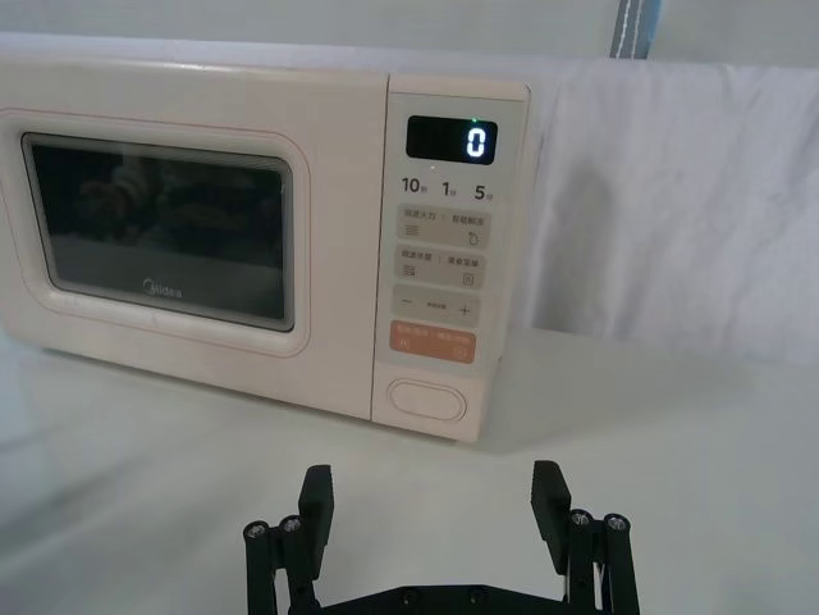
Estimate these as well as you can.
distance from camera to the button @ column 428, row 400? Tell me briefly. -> About 0.359 meters from the camera.
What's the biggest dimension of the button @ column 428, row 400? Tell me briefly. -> About 0.057 meters.
